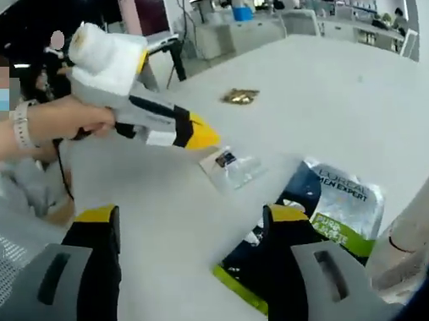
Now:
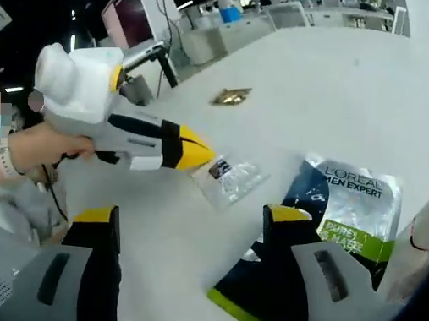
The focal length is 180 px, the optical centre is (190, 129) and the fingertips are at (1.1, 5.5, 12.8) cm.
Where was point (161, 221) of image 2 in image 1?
[169, 201]
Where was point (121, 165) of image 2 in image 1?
[137, 140]
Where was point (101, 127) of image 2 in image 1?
[124, 101]
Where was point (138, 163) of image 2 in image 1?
[153, 138]
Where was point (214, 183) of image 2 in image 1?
[220, 171]
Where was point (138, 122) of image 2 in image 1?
[153, 104]
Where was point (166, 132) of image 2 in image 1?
[178, 114]
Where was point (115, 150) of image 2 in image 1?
[134, 124]
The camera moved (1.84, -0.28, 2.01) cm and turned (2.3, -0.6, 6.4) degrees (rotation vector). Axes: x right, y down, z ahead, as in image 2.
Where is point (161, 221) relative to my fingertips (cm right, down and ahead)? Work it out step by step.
Match in image 1: (169, 201)
Lens distortion: too large to triangulate
Estimated depth ≈ 16.4 cm
Right of the camera ≈ -3.0 cm
Down from the camera ≈ 9.4 cm
Offset = (right, down, depth) - fingertips = (-3.0, 9.4, 16.4) - (1.1, 5.5, 12.8) = (-4.1, 3.9, 3.6) cm
Would the fingertips close on that exact spot? no
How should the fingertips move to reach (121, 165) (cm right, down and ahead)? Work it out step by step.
Match in image 1: (137, 140)
Lens distortion: too large to triangulate
Estimated depth ≈ 27.8 cm
Right of the camera ≈ -11.4 cm
Down from the camera ≈ 6.1 cm
Offset = (right, down, depth) - fingertips = (-11.4, 6.1, 27.8) - (1.1, 5.5, 12.8) = (-12.5, 0.6, 15.0) cm
Would the fingertips close on that exact spot? no
